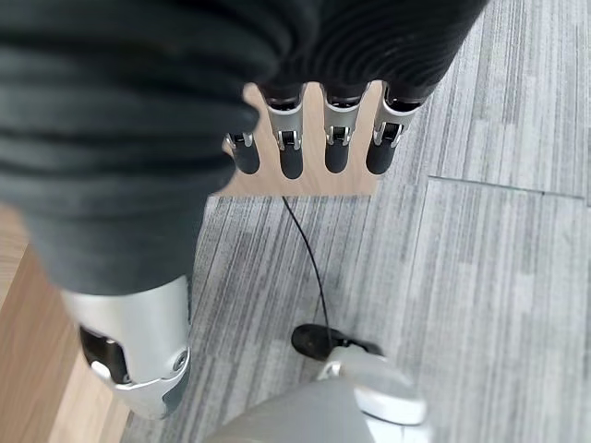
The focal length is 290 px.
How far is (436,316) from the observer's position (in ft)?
1.88

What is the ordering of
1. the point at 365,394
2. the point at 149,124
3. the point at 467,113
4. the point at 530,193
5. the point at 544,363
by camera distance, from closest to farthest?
the point at 149,124 < the point at 365,394 < the point at 544,363 < the point at 530,193 < the point at 467,113

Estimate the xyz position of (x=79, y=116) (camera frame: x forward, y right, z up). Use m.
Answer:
(0.043, -0.030, 0.018)

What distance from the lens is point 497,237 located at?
583 millimetres

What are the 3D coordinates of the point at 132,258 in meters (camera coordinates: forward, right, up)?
(0.064, -0.032, -0.005)

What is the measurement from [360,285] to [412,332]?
130 mm

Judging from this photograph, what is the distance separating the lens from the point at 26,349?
2.009 feet

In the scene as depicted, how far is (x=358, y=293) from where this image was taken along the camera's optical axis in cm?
60.5

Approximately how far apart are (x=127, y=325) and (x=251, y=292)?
0.58 m

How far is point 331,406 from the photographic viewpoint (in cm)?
23.1

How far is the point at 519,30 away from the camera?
669 mm

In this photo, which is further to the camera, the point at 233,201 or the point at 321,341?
the point at 233,201

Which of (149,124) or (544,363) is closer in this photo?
(149,124)

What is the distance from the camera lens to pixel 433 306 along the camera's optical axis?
577 mm

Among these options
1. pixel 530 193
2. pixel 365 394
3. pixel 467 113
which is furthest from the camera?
pixel 467 113

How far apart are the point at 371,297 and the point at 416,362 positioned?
0.14 m

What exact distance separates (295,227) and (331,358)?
1.086 ft

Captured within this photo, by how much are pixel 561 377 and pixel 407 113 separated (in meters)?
0.67

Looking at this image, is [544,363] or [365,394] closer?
[365,394]

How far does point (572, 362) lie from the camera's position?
0.52 m

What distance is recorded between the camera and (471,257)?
58.4 cm

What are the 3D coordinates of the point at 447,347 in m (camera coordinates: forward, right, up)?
(0.559, 0.316, -0.212)

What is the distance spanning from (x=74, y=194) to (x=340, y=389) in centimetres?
27.8
